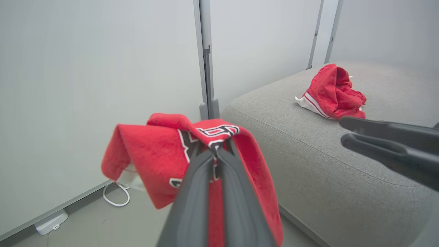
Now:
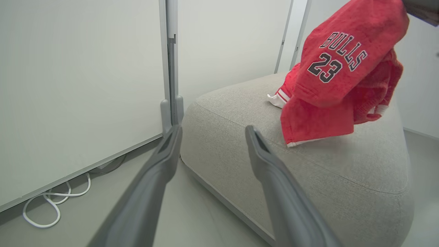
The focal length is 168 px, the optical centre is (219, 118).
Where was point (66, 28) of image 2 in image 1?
[129, 55]
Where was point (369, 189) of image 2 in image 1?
[384, 182]
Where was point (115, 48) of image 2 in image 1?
[164, 65]
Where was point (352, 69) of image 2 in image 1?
moved
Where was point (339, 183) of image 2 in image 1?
[357, 176]
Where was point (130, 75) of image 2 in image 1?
[176, 85]
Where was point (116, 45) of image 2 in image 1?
[164, 62]
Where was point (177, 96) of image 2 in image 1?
[213, 99]
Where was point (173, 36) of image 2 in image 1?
[207, 47]
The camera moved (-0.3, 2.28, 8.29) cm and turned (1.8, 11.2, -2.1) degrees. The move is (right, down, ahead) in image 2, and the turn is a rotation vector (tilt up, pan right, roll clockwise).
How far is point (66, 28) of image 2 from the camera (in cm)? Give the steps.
Match in image 1: (129, 55)
Lens distortion: too large to triangulate
Depth by eye ≈ 40.0 cm
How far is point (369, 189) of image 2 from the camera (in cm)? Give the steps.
Match in image 1: (384, 182)
Lens distortion: too large to triangulate
Depth by eye ≈ 25.3 cm
